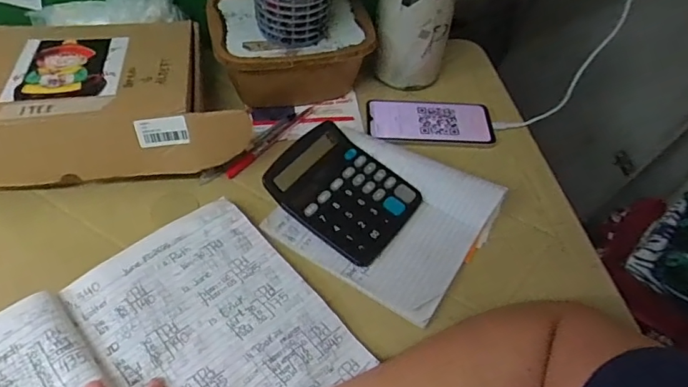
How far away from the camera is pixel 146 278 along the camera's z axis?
46.4 cm

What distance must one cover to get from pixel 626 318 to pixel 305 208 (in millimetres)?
343

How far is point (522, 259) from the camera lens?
20.52 inches

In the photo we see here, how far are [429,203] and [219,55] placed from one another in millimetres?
291

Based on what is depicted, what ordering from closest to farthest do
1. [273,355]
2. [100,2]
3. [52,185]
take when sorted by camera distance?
[273,355] < [52,185] < [100,2]

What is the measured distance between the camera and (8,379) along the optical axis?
0.40 meters

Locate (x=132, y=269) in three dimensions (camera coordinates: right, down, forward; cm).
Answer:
(-19.9, 7.2, 46.6)

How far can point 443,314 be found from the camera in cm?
47.9

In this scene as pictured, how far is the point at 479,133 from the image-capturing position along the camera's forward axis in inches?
24.48

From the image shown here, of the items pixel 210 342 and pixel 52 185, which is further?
pixel 52 185

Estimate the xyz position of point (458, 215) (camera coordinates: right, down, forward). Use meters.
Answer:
(0.123, 0.024, 0.534)

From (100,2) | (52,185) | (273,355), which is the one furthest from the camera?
(100,2)

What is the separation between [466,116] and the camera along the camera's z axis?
635 mm

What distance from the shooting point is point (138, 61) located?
0.56 meters

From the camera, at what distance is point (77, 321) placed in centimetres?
44.2

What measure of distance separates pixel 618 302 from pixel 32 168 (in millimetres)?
608

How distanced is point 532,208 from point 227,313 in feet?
1.15

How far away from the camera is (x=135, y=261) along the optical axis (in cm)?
47.2

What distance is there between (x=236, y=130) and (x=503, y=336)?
0.32m

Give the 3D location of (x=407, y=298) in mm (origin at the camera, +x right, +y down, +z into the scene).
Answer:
(61, 101, 475)

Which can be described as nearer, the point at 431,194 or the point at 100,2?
the point at 431,194

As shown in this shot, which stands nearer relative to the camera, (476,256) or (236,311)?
(236,311)

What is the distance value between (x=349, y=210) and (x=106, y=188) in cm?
27.1
